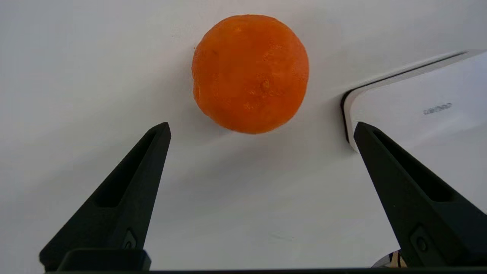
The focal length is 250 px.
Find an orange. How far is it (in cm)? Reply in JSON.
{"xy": [250, 74], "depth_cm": 12.5}
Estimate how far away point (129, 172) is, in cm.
9.0
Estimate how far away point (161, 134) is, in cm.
10.9
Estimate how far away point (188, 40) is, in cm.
18.3
